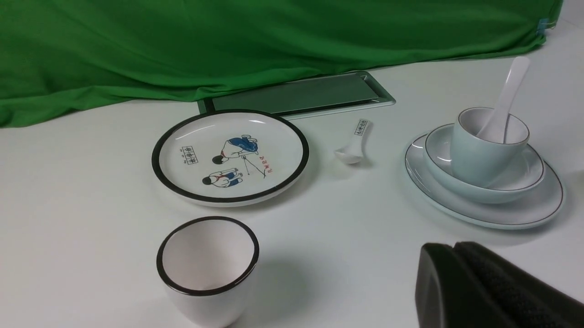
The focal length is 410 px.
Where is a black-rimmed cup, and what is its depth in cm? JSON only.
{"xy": [207, 264], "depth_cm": 36.1}
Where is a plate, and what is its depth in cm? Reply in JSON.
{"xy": [525, 217], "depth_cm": 44.9}
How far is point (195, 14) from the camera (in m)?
0.597
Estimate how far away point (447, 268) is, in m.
0.101
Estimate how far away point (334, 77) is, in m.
0.714
